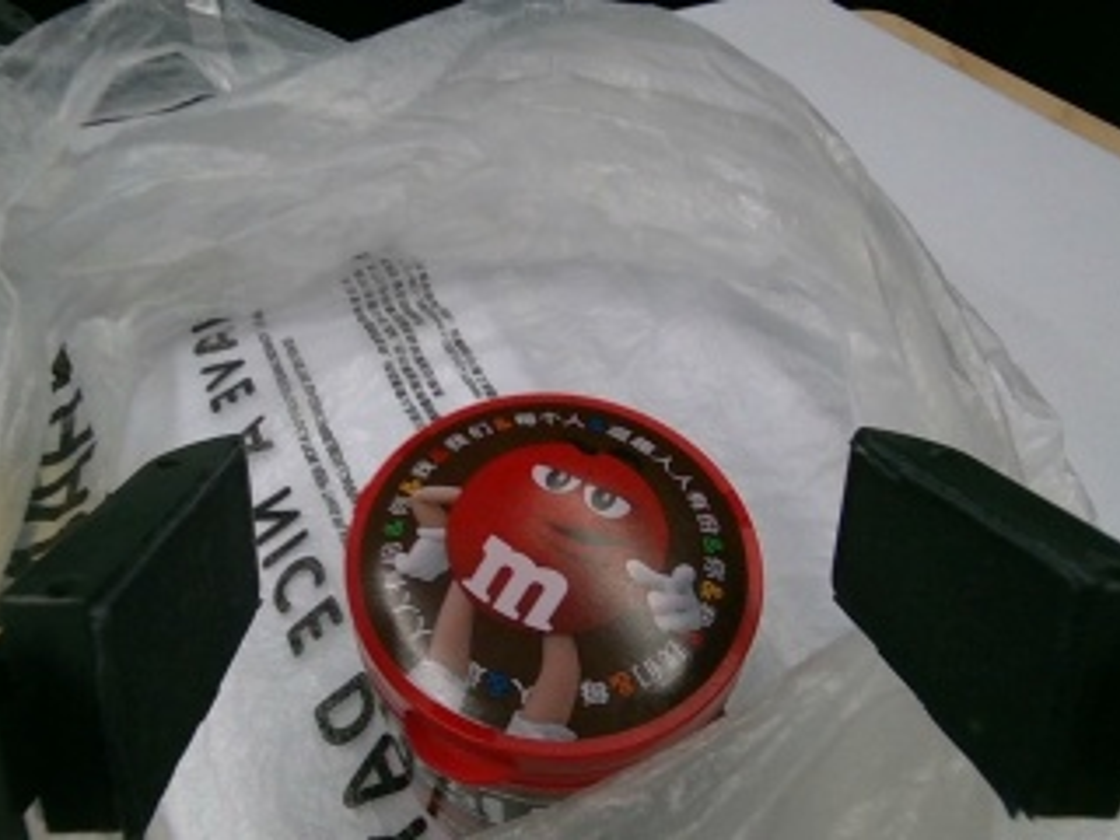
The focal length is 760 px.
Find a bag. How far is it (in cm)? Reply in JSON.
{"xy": [316, 236], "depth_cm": 24.6}
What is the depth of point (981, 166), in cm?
31.4
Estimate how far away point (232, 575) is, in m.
0.09
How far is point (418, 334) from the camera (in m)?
0.25
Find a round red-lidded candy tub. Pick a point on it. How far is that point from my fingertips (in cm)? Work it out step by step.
Where the fingertips would meet: pixel (542, 464), depth ≈ 11.2 cm
Round red-lidded candy tub: pixel (551, 572), depth ≈ 11.0 cm
Forward = object depth - fingertip depth = 11.0 - 11.2 = -0.2 cm
Right of the fingertips ≈ 0.1 cm
Down from the fingertips ≈ 1.6 cm
Distance = sqrt(forward^2 + right^2 + down^2) = sqrt((-0.2)^2 + 0.1^2 + 1.6^2) = 1.6 cm
